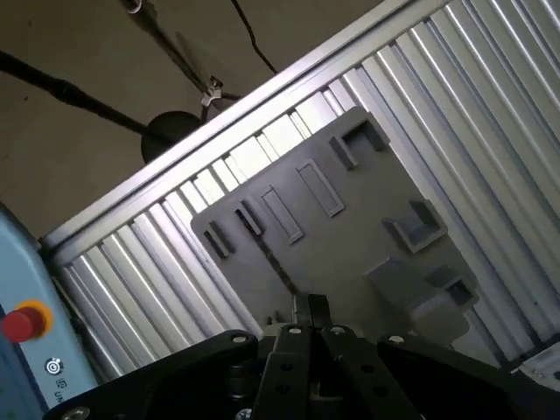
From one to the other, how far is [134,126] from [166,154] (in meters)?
0.579

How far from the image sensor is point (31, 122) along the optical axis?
1.132 m

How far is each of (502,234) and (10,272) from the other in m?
0.472

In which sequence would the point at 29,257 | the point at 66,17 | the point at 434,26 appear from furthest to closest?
1. the point at 66,17
2. the point at 434,26
3. the point at 29,257

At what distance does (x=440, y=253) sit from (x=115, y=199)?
1.084 ft

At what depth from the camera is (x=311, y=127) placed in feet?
1.123

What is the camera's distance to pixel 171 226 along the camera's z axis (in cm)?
35.1

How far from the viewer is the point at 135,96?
1118 millimetres

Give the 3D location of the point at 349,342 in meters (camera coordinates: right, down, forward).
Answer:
(0.021, 0.040, 0.107)

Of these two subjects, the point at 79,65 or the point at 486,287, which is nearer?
the point at 486,287

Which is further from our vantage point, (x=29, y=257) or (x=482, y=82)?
(x=482, y=82)

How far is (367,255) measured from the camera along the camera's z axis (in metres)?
0.341

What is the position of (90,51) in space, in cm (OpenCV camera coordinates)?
(-61.9, -52.9, 111.5)

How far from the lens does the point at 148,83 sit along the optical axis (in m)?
1.115

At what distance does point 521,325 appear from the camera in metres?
0.348

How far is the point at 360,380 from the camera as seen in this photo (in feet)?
0.274

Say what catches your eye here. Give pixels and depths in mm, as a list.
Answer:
- tray (367, 227): 339 mm
- pendant (35, 349): 319 mm

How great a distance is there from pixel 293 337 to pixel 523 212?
33.2 centimetres
